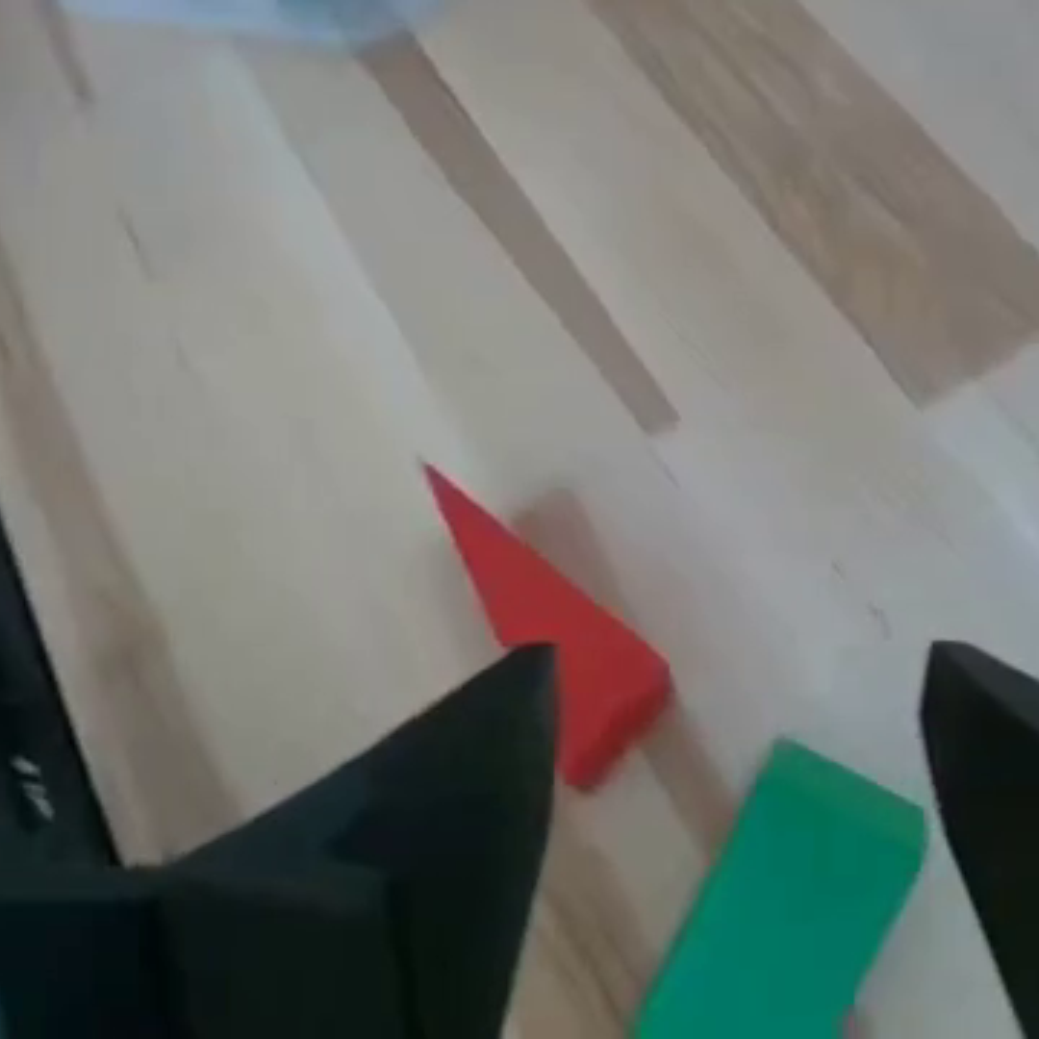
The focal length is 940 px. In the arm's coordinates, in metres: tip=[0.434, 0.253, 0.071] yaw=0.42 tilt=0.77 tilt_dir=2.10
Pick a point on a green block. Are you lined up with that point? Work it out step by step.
Green block: at (798, 907)
Going straight down, the gripper lands at: (755, 758)
Gap right in the picture: about 0.006 m
Gap up in the picture: about -0.023 m
Picture right, in the arm's axes = (cos(yaw), sin(yaw)) = (cos(0.42), sin(0.42)) = (0.913, 0.408)
Picture up, in the arm's axes = (-sin(yaw), cos(yaw)) = (-0.408, 0.913)
Move = gap right * picture right + gap up * picture up = 0.006 * (0.913, 0.408) + (-0.023) * (-0.408, 0.913) = (0.015, -0.019) m
Target = tip + move = (0.434, 0.253) + (0.015, -0.019) = (0.449, 0.234) m
Distance to move = sqrt(0.015^2 + (-0.019)^2) = 0.024 m
Lined up (within 0.02 m)? 0.024 >= 0.02, so no
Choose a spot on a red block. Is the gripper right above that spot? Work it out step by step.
Red block: at (541, 610)
Going straight down, the gripper lands at: (755, 758)
Gap right in the picture: about -0.034 m
Gap up in the picture: about 0.022 m
Picture right, in the arm's axes = (cos(yaw), sin(yaw)) = (cos(0.42), sin(0.42)) = (0.913, 0.408)
Picture up, in the arm's axes = (-sin(yaw), cos(yaw)) = (-0.408, 0.913)
Move = gap right * picture right + gap up * picture up = -0.034 * (0.913, 0.408) + 0.022 * (-0.408, 0.913) = (-0.040, 0.006) m
Target = tip + move = (0.434, 0.253) + (-0.040, 0.006) = (0.394, 0.259) m
Distance to move = sqrt((-0.040)^2 + 0.006^2) = 0.040 m
Lined up (within 0.02 m)? 0.040 >= 0.02, so no
